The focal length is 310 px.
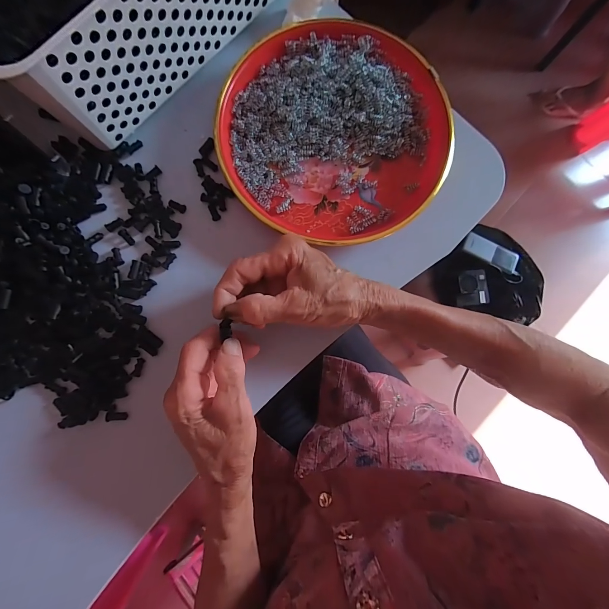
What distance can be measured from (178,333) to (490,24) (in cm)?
173.3

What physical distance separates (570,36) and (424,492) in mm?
1573

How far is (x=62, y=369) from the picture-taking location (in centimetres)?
27.4

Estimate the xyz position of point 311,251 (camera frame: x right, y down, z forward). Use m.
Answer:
(0.005, -0.040, 0.236)

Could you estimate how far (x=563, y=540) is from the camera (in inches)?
6.63

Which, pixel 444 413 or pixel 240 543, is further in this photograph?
pixel 444 413

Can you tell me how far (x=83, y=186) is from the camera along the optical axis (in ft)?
0.969

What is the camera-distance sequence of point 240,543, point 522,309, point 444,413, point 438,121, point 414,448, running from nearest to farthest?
1. point 240,543
2. point 438,121
3. point 414,448
4. point 444,413
5. point 522,309

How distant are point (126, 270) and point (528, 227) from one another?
5.170 ft

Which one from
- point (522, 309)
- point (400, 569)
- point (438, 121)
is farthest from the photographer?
point (522, 309)

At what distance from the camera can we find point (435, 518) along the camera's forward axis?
23.2cm

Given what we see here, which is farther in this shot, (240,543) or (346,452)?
(346,452)

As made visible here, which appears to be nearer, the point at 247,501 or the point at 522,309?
the point at 247,501

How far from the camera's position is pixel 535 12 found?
118.2cm

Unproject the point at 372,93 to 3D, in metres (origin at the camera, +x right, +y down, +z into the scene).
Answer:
(0.066, -0.205, 0.300)

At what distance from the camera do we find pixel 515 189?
123.7cm

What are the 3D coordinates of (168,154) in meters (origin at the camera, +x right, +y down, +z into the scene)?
(-0.136, -0.150, 0.307)

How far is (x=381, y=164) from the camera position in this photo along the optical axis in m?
0.315

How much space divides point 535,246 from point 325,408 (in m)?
1.401

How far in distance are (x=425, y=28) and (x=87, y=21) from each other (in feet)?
5.279

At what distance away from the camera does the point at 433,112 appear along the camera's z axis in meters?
0.303

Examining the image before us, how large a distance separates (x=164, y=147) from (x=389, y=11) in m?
1.512

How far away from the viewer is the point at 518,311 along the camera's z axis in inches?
26.53
